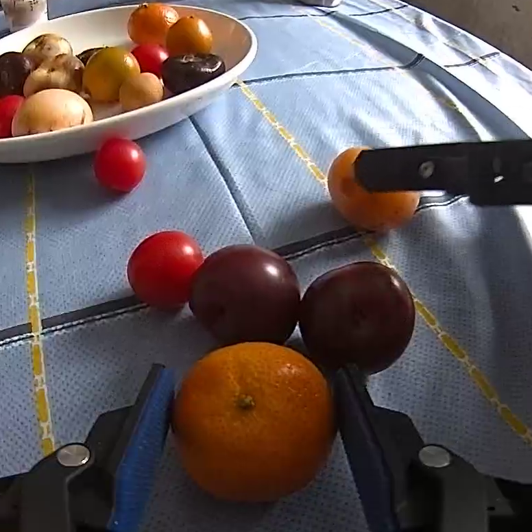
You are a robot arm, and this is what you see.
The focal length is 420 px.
camera fixed. does the small red fruit at (1, 116) move left or right to get centred horizontally?
1: left
2: right
Answer: 2
In terms of the image's left and right, which way does the orange-yellow fruit at (252, 419) go to reach the small red fruit at (1, 116)?
1: left
2: right
Answer: 1
Suppose the fingers open to 2 cm. Is the orange-yellow fruit at (252, 419) narrow enough to slip between them?
1: Yes
2: No
Answer: 2
Quick one: in the image, is the small red fruit at (1, 116) down or up from the orange-yellow fruit at (252, 419)?
1: up
2: down
Answer: 1
So to get the orange-yellow fruit at (252, 419) to the small red fruit at (1, 116), are we moving it closer to the camera or farther from the camera?
1: closer
2: farther
Answer: 2
